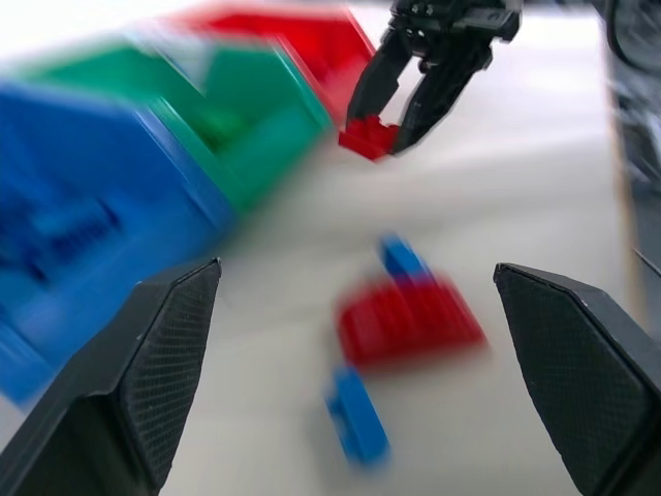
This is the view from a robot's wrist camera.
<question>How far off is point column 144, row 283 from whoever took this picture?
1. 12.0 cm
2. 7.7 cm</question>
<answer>2</answer>
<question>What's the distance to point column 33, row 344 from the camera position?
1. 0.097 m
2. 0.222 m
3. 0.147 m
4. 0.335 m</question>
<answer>3</answer>
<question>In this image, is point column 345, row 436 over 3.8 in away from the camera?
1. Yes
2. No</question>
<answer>1</answer>
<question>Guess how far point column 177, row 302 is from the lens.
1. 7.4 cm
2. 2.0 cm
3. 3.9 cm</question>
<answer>1</answer>
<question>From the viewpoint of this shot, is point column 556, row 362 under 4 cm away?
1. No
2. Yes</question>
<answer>1</answer>
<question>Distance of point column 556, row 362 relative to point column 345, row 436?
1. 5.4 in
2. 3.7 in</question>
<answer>2</answer>
